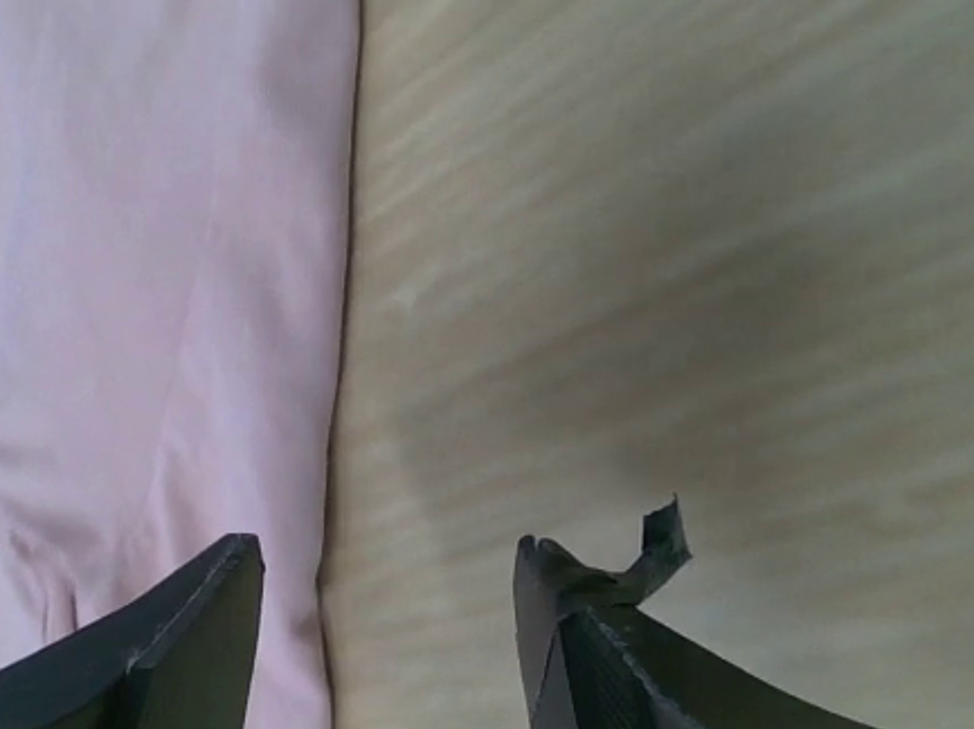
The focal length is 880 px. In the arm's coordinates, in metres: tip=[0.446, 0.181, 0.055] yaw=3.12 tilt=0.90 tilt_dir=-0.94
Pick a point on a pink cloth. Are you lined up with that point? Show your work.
Pink cloth: at (55, 140)
Spot straight below the gripper: (499, 520)
Error right in the picture: about -0.136 m
Error up in the picture: about 0.083 m
Picture right, in the arm's axes = (cos(yaw), sin(yaw)) = (cos(3.12), sin(3.12)) = (-1.000, 0.022)
Picture up, in the arm's axes = (-sin(yaw), cos(yaw)) = (-0.022, -1.000)
Move = error right * picture right + error up * picture up = -0.136 * (-1.000, 0.022) + 0.083 * (-0.022, -1.000) = (0.134, -0.086) m
Goal = tip + move = (0.446, 0.181) + (0.134, -0.086) = (0.580, 0.095) m
Length of the move = sqrt(0.134^2 + (-0.086)^2) = 0.159 m
Lined up (within 0.02 m)? 0.159 >= 0.02, so no
